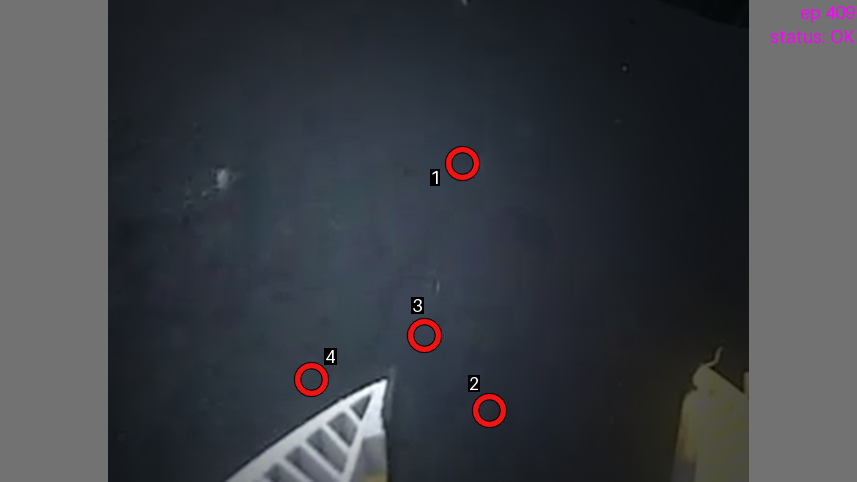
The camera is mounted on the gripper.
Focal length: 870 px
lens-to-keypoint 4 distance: 29.1 centimetres.
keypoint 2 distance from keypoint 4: 6.0 centimetres.
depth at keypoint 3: 31.2 centimetres.
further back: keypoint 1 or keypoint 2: Keypoint 1.
